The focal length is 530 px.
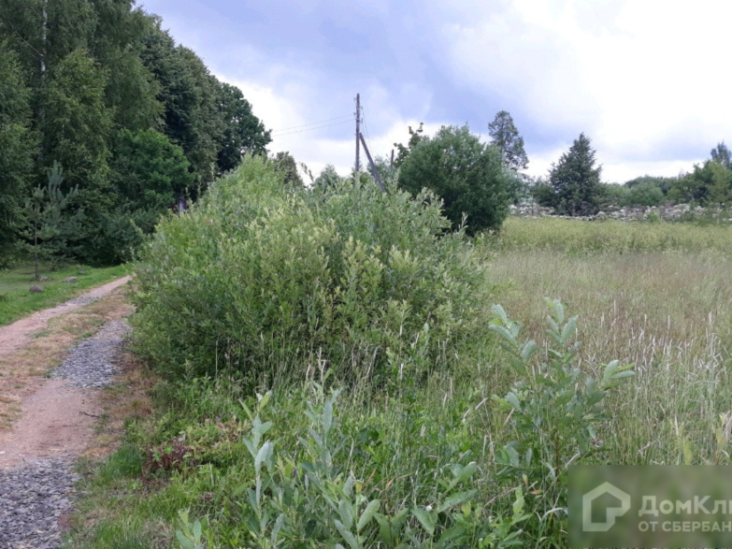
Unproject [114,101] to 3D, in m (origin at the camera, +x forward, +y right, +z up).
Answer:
(24.65, -11.41, 7.87)

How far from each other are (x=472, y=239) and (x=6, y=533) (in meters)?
4.89

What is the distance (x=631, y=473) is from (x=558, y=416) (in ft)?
1.18

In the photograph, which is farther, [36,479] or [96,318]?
[96,318]

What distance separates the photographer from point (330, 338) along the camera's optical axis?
170 inches

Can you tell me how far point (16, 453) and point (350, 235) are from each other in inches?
122

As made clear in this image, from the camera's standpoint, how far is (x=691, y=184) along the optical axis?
3879 centimetres

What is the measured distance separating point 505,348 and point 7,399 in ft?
17.4

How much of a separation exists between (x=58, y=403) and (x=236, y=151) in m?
42.0

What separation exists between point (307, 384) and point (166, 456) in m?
1.07

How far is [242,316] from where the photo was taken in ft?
14.4

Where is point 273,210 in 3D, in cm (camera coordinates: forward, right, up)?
(563, -97, 67)

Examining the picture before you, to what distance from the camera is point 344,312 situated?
14.2ft

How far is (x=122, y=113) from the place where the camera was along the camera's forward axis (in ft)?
83.1

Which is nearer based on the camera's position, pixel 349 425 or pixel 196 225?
pixel 349 425

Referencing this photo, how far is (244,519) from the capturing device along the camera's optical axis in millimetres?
2122

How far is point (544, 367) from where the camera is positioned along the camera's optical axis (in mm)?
3154

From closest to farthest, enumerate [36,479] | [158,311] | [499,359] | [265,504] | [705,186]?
[265,504] < [36,479] < [499,359] < [158,311] < [705,186]

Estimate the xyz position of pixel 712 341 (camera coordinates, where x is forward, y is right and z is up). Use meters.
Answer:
(3.96, 2.65, -0.51)

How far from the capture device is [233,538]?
2365 mm

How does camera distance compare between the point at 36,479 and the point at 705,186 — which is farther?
the point at 705,186

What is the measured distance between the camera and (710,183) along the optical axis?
36912mm

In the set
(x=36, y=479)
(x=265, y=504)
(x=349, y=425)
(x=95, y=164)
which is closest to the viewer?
(x=265, y=504)
